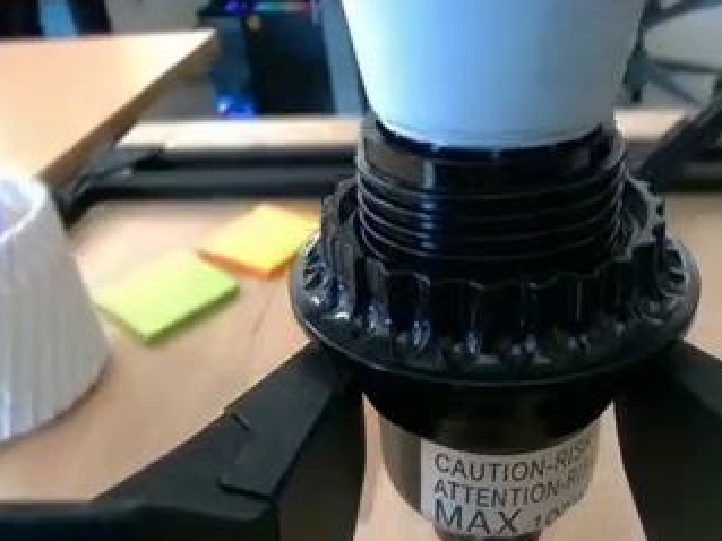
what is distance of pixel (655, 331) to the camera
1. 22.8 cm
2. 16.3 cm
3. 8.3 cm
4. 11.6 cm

3.

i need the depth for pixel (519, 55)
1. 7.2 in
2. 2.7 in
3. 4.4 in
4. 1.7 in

2.

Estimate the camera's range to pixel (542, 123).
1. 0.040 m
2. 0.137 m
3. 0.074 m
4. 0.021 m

3.

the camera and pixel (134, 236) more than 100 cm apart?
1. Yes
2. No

2.

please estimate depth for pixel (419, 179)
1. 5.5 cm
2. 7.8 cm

2.

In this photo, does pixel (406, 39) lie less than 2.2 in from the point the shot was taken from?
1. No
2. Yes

1.

